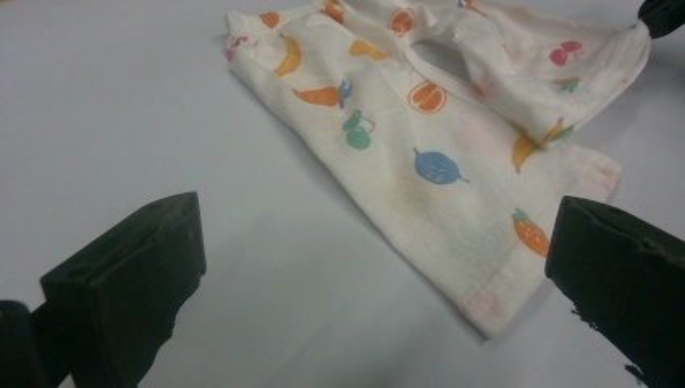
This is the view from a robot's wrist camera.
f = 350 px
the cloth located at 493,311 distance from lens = 0.152m.
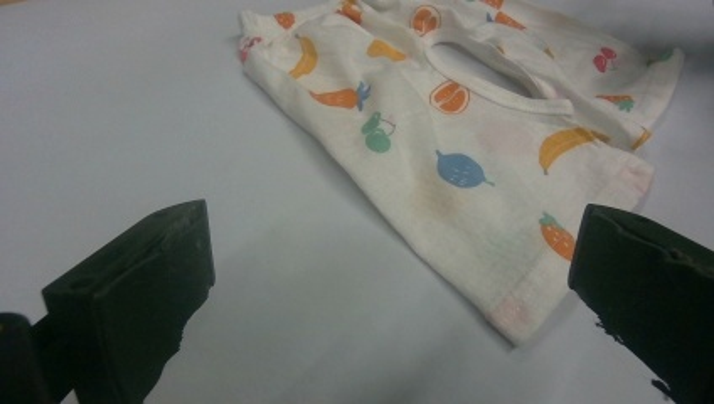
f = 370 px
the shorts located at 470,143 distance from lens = 0.219m.
